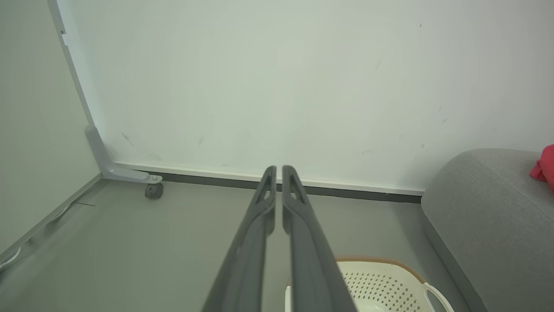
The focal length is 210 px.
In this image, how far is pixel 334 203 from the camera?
31.09 inches

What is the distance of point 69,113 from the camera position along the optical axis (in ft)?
1.806

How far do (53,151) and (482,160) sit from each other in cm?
110.9

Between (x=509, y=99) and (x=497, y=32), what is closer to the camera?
(x=497, y=32)

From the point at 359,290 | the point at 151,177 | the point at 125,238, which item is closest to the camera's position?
the point at 359,290

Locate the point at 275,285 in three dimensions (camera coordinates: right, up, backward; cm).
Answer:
(-0.6, -31.7, -53.8)

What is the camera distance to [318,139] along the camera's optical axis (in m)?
0.691

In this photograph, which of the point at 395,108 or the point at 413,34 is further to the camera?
the point at 395,108

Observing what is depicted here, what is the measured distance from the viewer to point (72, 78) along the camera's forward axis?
0.543 metres

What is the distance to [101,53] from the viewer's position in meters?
0.570

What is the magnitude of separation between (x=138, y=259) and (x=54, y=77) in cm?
51.8

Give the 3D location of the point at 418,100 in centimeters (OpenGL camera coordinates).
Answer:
(41.9, 19.1, -61.0)

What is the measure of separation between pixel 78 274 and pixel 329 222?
2.343 ft

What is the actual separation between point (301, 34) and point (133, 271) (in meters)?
0.751

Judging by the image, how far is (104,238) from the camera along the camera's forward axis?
57.8 centimetres

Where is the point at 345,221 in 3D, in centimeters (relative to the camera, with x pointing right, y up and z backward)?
(23.7, -20.0, -72.6)

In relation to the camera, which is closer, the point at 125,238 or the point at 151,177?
the point at 125,238

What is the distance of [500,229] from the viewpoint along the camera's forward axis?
41.4 centimetres

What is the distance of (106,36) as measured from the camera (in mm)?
547

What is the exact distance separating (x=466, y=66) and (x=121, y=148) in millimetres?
1122

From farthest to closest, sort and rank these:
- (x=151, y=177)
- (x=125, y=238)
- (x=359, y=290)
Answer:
1. (x=151, y=177)
2. (x=125, y=238)
3. (x=359, y=290)

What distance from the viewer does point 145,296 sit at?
0.475 meters

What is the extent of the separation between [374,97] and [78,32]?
33.80 inches
